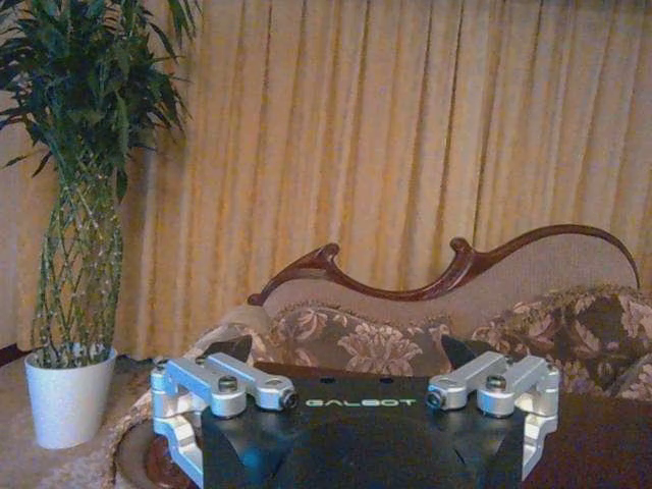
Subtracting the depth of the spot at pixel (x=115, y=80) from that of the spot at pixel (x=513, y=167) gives 2.4 feet.
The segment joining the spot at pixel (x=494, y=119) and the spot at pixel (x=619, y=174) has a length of 2.6 feet.
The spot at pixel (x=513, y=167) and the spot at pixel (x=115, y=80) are 6.6 feet apart.
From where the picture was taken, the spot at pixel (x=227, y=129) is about 7.3 feet away.
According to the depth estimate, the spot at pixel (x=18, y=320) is 7.6 feet from the camera.
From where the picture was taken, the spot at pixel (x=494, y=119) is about 7.3 feet away.
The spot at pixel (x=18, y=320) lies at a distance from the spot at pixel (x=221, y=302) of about 3.9 feet.
